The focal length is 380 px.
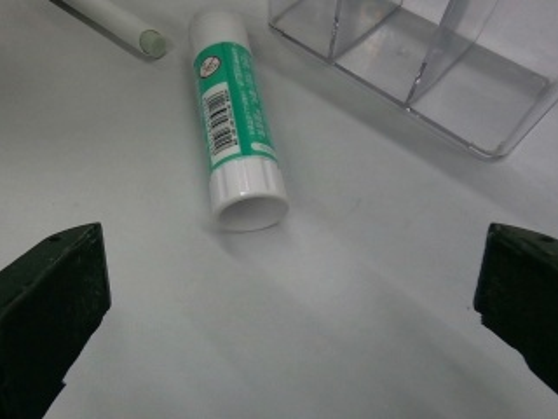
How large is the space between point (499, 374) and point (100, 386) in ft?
0.393

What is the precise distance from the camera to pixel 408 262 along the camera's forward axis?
133 millimetres

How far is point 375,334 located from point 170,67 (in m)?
0.146

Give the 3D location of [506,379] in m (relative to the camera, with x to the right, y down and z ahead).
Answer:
(0.067, 0.050, 0.116)

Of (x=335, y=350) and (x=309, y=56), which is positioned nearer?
(x=335, y=350)

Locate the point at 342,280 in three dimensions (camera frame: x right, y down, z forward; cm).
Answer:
(2.1, 2.4, 12.9)

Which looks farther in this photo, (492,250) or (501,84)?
(501,84)

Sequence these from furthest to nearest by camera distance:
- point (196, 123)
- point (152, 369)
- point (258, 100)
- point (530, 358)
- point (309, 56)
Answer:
point (309, 56) → point (196, 123) → point (258, 100) → point (152, 369) → point (530, 358)

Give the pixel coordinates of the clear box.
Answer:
(445, 60)

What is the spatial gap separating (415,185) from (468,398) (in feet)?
0.239

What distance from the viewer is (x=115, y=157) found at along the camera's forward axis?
15.1 centimetres

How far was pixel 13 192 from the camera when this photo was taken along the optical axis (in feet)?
0.467

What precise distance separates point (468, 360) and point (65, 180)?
15.6cm

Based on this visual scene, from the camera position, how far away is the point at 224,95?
13.5cm

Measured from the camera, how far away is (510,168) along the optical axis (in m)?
0.153

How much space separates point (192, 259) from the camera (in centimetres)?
13.1

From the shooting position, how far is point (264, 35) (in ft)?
0.619

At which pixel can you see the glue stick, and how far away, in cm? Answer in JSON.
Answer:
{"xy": [236, 131], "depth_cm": 12.7}

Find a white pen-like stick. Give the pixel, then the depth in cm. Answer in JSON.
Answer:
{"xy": [117, 21], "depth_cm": 18.4}

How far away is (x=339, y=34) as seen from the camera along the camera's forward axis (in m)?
0.190
